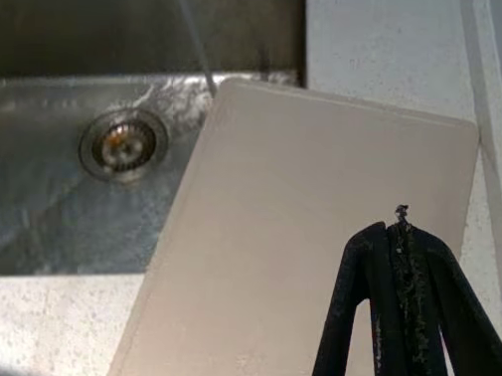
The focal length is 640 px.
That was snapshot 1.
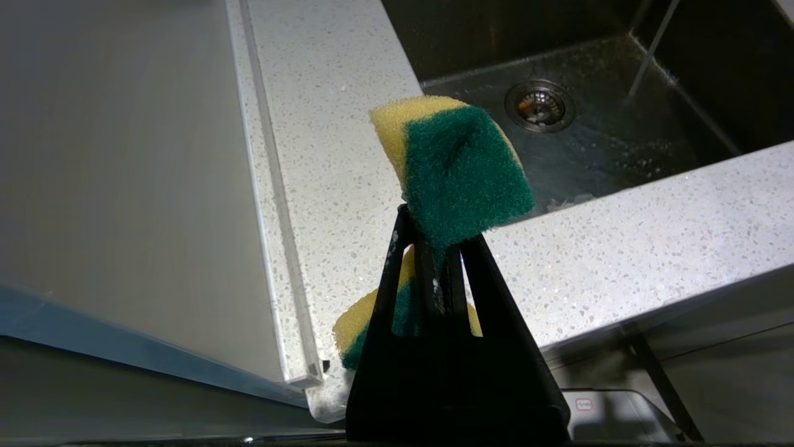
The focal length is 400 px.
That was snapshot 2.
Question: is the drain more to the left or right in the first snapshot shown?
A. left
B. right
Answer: A

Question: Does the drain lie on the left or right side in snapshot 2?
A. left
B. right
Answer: B

